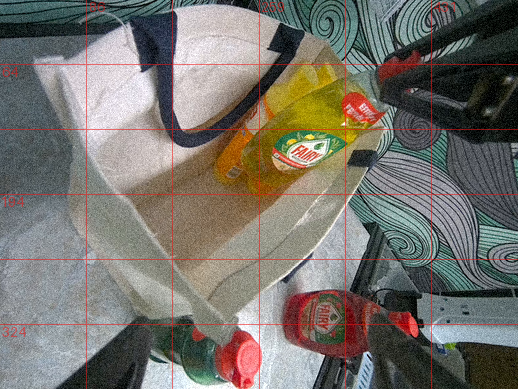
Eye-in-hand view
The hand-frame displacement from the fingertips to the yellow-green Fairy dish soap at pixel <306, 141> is 5 cm to the right, 3 cm up and 17 cm forward.
